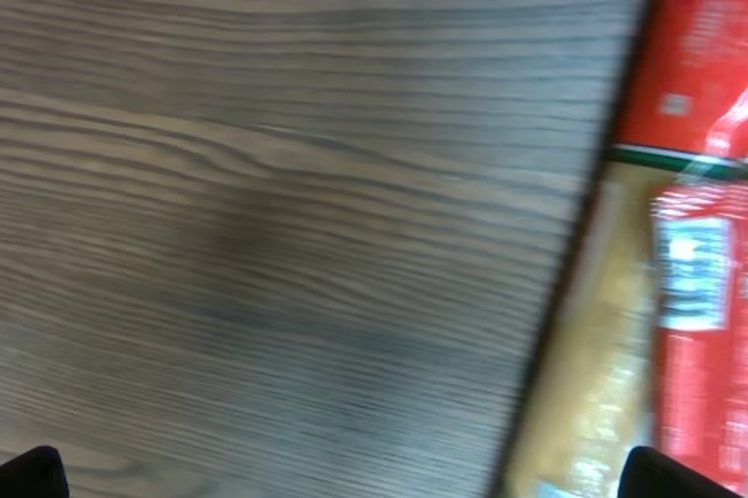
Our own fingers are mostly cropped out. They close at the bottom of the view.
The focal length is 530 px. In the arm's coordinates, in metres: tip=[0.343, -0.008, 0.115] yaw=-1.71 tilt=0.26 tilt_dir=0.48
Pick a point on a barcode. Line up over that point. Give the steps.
Barcode: pixel (692, 239)
Spot straight below the gripper: (378, 301)
Offset right in the image ~ 0.092 m
Offset up in the image ~ 0.035 m
Image right, in the arm's axes = (cos(yaw), sin(yaw)) = (cos(-1.71), sin(-1.71)) = (-0.139, -0.990)
Image up, in the arm's axes = (-sin(yaw), cos(yaw)) = (0.990, -0.139)
Move = offset right * image right + offset up * image up = 0.092 * (-0.139, -0.990) + 0.035 * (0.990, -0.139) = (0.022, -0.096) m
Goal = tip + move = (0.343, -0.008) + (0.022, -0.096) = (0.365, -0.104) m
Length of the move = sqrt(0.022**2 + (-0.096)**2) = 0.098 m
Lined up before moving (within 0.02 m)? 0.098 >= 0.02, so no
